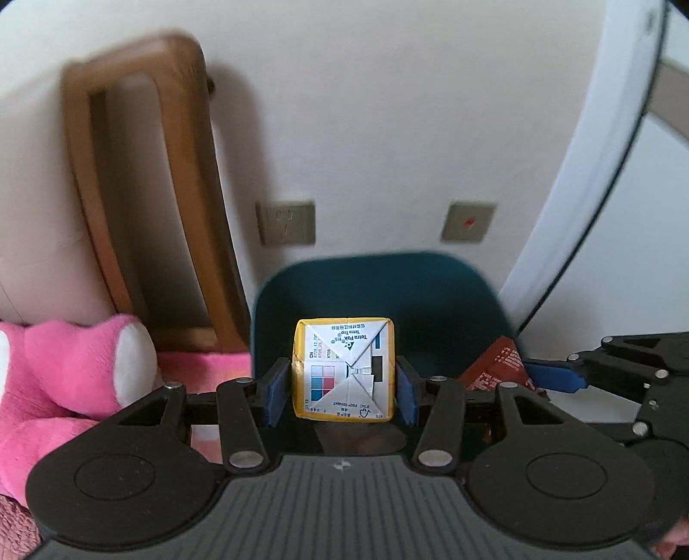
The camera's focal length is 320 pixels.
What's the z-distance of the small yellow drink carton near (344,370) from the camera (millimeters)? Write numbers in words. one hundred twenty-one millimetres
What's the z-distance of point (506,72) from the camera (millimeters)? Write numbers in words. two hundred seventy-seven millimetres
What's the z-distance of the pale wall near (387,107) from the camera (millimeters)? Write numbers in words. three hundred seventeen millimetres
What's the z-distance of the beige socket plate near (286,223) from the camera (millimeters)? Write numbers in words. four hundred thirty-three millimetres
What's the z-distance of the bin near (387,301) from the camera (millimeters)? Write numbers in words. three hundred twenty-nine millimetres
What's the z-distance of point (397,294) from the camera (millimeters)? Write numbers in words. three hundred twenty-four millimetres
